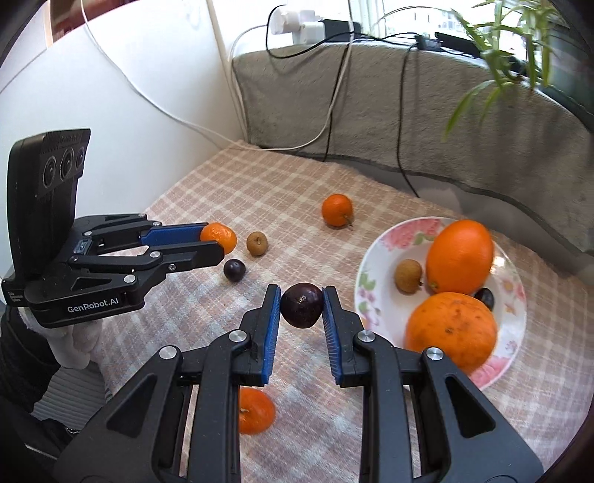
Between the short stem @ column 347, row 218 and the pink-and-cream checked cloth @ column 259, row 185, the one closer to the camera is the short stem.
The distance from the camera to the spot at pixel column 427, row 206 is 27.2 centimetres.
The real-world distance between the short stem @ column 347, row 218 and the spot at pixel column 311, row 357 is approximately 15.5 centimetres.
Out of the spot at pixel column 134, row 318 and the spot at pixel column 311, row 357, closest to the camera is the spot at pixel column 311, row 357.
